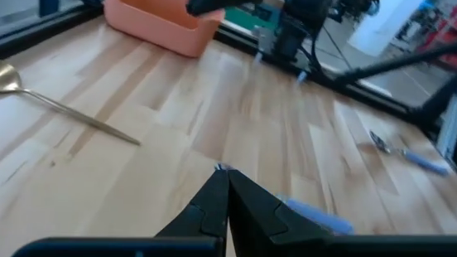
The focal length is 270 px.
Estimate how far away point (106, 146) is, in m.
0.264
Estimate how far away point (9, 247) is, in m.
0.172
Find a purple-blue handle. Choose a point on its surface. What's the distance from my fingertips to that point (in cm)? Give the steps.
Where the fingertips would meet: pixel (228, 182), depth ≈ 11.0 cm
Purple-blue handle: pixel (414, 157), depth ≈ 47.7 cm
Ahead = object depth - fingertip depth = 47.7 - 11.0 = 36.7 cm
Right of the fingertips ≈ 36.9 cm
Down from the fingertips ≈ 2.1 cm
Straight-line distance = √(ahead² + right² + down²) = √(36.7² + 36.9² + 2.1²) = 52.1 cm
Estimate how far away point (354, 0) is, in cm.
148.6
